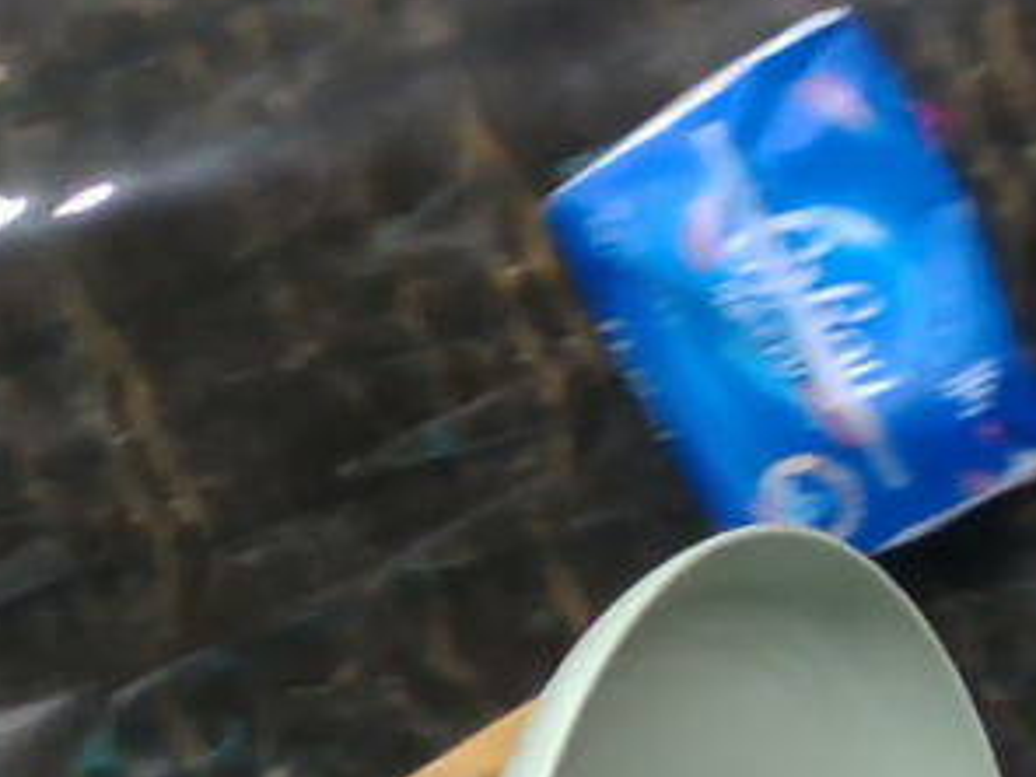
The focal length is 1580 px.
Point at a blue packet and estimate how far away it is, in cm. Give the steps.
Pixel: (768, 232)
Edge pixels: (685, 99), (936, 524)
Span in the image = √((936 - 685)² + (524 - 99)²) = 494 px
True span ≈ 14.1 cm
Distance = focal length · true span / span in the image = 1580 · 14.1 / 494 = 45.1 cm
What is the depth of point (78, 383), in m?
0.547
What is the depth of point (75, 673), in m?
0.566
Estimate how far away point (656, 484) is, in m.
0.512
